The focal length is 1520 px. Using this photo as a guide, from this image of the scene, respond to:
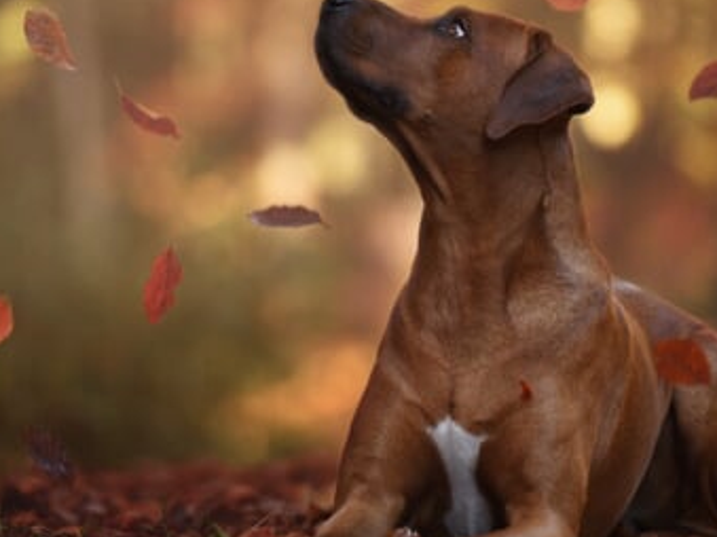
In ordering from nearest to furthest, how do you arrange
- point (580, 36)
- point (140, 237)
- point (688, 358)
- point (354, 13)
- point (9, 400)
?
point (354, 13), point (688, 358), point (9, 400), point (140, 237), point (580, 36)

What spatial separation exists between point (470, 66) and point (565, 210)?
1.72ft

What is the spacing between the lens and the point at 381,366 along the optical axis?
14.9ft

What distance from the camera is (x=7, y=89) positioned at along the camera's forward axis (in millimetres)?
18380

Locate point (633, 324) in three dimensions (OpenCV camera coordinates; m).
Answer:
(0.91, 0.19, 5.04)

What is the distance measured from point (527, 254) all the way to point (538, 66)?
549 mm

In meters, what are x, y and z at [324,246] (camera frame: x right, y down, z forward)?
(-0.40, -0.26, 17.78)

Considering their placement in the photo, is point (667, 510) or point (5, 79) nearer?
point (667, 510)

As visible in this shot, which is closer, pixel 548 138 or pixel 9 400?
pixel 548 138

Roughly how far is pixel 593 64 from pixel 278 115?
392cm

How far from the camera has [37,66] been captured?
63.0ft

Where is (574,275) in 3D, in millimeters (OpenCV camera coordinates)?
(633, 22, 4479)

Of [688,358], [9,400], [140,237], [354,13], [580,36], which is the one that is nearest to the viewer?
[354,13]

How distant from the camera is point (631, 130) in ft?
60.9

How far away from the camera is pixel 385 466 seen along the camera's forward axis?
4.42 meters

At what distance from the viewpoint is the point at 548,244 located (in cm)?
448

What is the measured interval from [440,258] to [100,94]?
14045 millimetres

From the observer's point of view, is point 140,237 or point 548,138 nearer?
point 548,138

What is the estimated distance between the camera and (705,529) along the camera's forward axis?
213 inches

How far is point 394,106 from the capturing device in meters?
4.29

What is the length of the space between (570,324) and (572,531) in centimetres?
59

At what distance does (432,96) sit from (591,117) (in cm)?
1335

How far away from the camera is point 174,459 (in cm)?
1141
